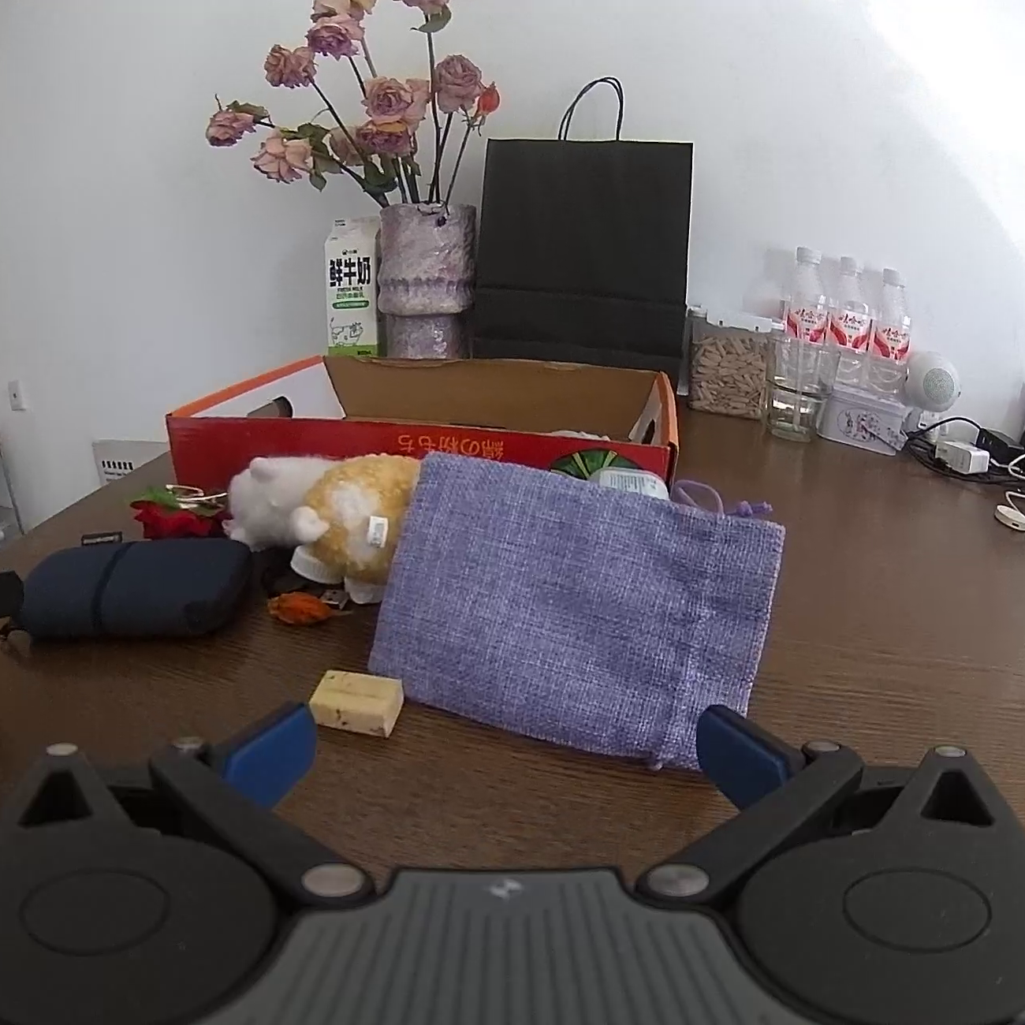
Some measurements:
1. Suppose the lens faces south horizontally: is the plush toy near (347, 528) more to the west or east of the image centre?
east
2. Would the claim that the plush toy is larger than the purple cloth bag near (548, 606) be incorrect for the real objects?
yes
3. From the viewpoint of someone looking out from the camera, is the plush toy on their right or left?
left
